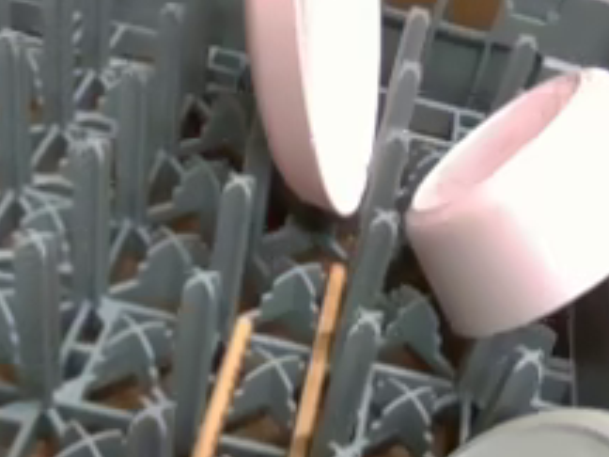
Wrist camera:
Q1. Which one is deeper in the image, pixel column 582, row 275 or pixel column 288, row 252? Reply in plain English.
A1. Pixel column 288, row 252, it's more distant.

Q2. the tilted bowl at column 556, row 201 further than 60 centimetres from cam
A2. no

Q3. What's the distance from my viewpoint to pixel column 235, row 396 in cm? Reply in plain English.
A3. The depth is 34 centimetres.

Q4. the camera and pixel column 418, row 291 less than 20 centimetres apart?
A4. no

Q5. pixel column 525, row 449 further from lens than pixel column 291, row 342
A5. no

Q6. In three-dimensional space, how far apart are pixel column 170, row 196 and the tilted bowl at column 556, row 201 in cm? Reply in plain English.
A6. My estimate is 20 centimetres.

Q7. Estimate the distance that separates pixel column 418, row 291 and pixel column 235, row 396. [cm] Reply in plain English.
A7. About 9 centimetres, straight-line.

